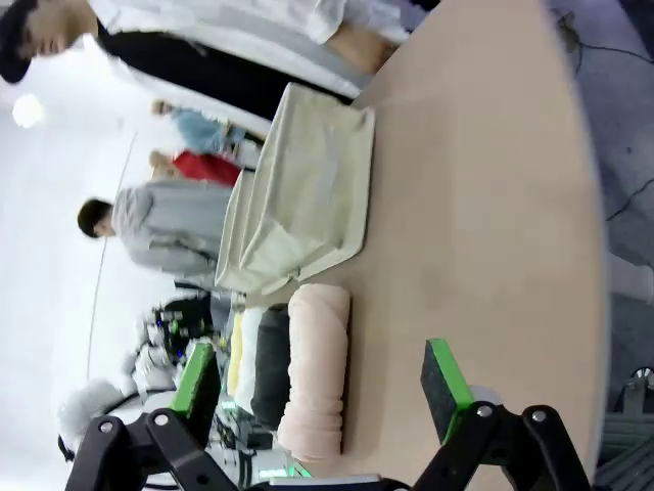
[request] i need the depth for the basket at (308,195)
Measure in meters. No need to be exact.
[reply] 0.4 m
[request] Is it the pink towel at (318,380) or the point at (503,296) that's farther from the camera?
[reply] the pink towel at (318,380)
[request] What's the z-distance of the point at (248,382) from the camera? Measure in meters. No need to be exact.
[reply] 0.7 m
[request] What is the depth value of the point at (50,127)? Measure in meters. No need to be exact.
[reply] 3.8 m
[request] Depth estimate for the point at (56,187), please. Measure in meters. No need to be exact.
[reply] 3.8 m
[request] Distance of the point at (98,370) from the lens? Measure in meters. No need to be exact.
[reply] 3.7 m
